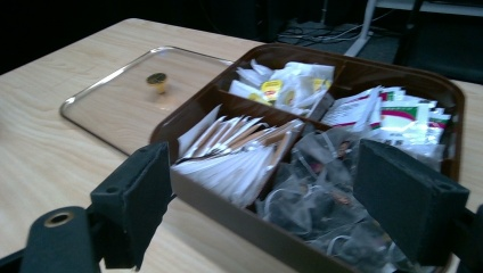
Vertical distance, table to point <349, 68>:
2 inches
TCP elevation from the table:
6 inches
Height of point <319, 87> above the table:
2 inches
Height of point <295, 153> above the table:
2 inches
